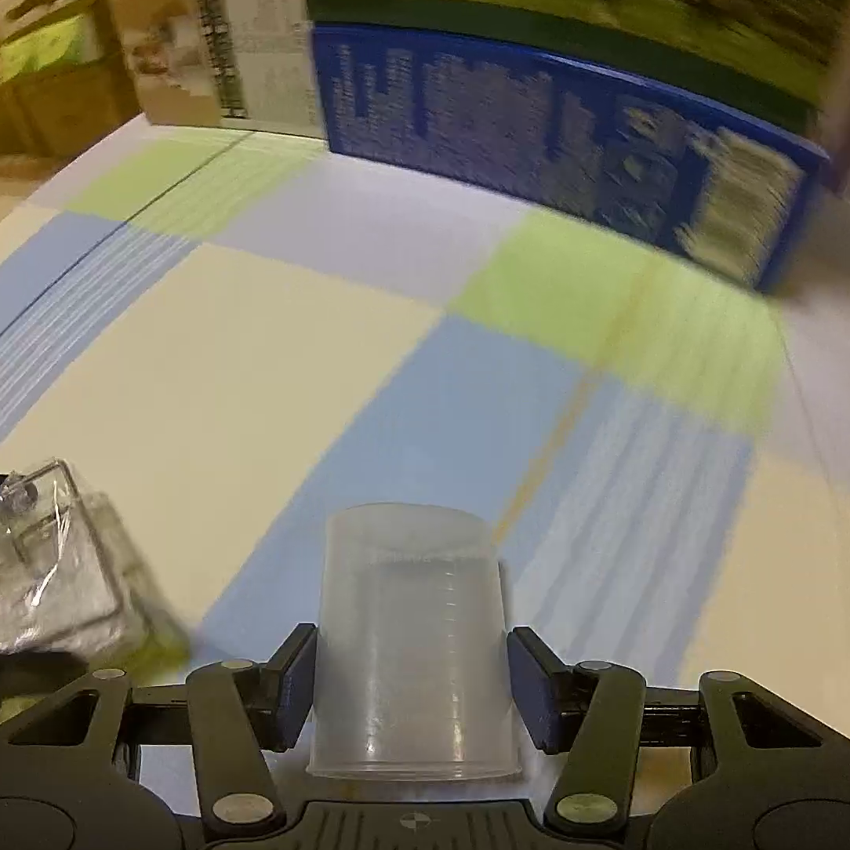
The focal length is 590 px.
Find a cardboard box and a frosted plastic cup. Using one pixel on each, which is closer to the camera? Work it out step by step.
Cardboard box: pixel (212, 33), depth ≈ 27.2 cm
Frosted plastic cup: pixel (413, 691), depth ≈ 12.2 cm
Depths: 12.2 < 27.2
Answer: frosted plastic cup
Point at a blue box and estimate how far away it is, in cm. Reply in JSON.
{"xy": [648, 160], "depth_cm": 22.1}
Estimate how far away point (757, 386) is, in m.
0.216
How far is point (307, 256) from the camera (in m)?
0.257
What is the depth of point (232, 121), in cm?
33.1
